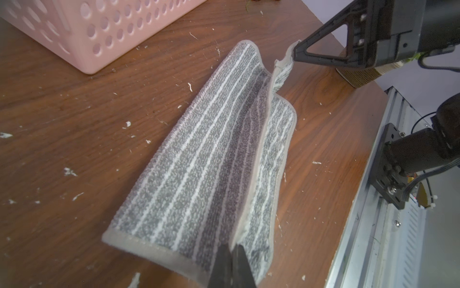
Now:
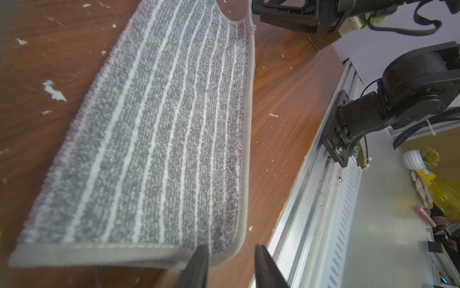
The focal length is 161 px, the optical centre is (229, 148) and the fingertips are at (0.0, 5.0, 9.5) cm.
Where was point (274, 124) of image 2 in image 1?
[318, 171]
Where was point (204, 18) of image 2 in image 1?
[249, 81]
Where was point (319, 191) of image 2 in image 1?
[373, 237]
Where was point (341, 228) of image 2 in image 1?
[405, 282]
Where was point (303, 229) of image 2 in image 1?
[359, 281]
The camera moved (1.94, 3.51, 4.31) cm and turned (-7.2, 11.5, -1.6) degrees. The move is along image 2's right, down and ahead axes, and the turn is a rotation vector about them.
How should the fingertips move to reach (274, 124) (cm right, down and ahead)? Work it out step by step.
Match in image 1: (318, 171)
Lens distortion: small, but non-square pixels can throw off triangulation
Estimated depth ≈ 23.1 cm
Right of the camera = (x − centre x) × depth ÷ focal length = (274 − 229) × 23.1 ÷ 161 = 6.5 cm
Down from the camera = (y − centre y) × depth ÷ focal length = (124 − 148) × 23.1 ÷ 161 = -3.4 cm
From the fingertips = (right, down, depth) − fingertips = (6.5, -3.4, 23.1) − (0.0, 5.0, 9.5) = (6.5, -8.4, 13.6) cm
Between the fingers? no
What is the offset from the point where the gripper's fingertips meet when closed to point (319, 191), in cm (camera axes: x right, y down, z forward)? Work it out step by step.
Match in image 1: (373, 237)
Lens distortion: small, but non-square pixels can throw off triangulation
Estimated depth ≈ 25.1 cm
Right of the camera ≈ 14.0 cm
Down from the camera ≈ 6.2 cm
From the fingertips = (right, down, depth) − fingertips = (14.0, 6.2, 25.1) − (0.0, 5.0, 9.5) = (14.0, 1.2, 15.6) cm
Between the fingers? no
